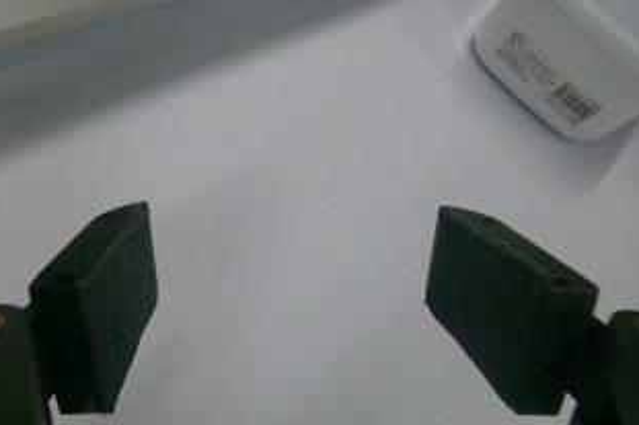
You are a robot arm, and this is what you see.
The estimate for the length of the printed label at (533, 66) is 7 centimetres.
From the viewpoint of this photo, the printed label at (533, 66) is 27 centimetres away.
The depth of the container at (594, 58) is 25 centimetres.
